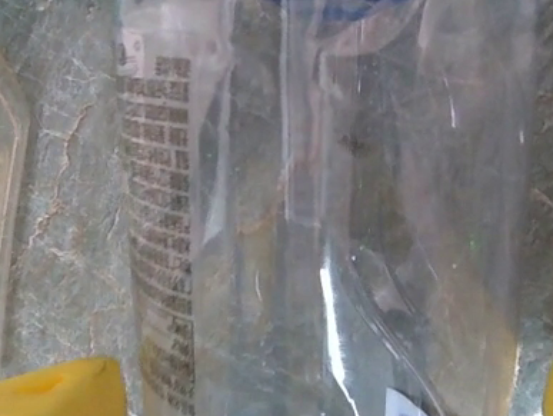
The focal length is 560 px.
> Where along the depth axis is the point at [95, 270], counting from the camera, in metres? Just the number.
0.153
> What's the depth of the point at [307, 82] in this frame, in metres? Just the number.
0.108
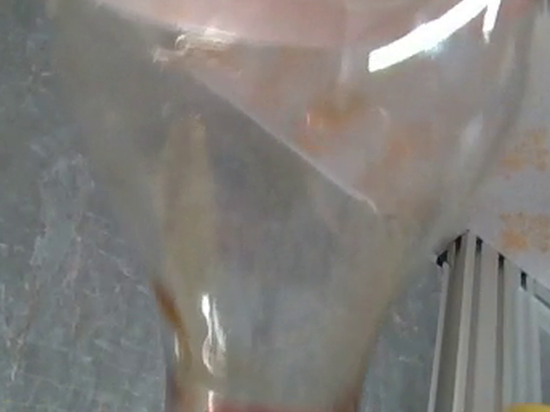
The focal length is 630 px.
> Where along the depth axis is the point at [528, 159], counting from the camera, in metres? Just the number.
0.580
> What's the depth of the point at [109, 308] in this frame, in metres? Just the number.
0.358
